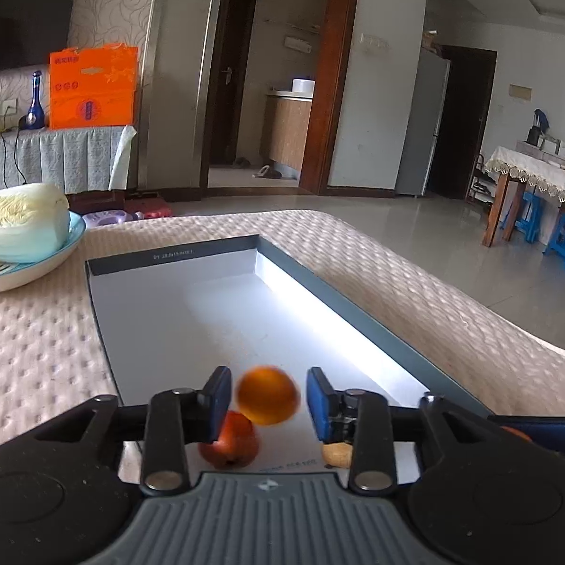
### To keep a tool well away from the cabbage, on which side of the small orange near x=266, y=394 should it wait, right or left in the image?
Right

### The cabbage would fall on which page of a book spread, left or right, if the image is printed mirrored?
Right

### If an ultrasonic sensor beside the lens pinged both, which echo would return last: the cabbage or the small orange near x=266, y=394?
The cabbage

